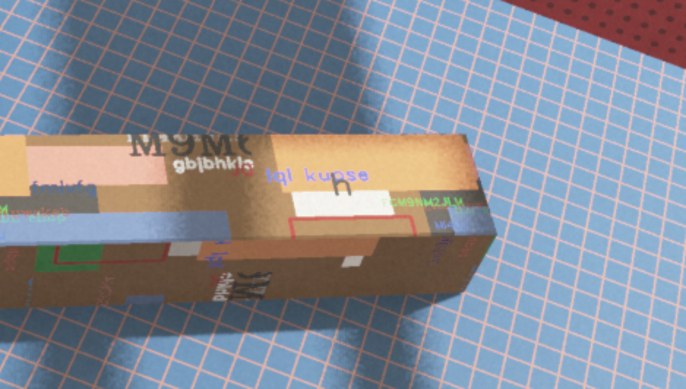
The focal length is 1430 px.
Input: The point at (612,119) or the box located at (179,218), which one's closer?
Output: The box located at (179,218).
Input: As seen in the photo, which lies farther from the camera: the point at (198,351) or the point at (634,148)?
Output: The point at (634,148).
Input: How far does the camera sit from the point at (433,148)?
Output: 49.4 centimetres.
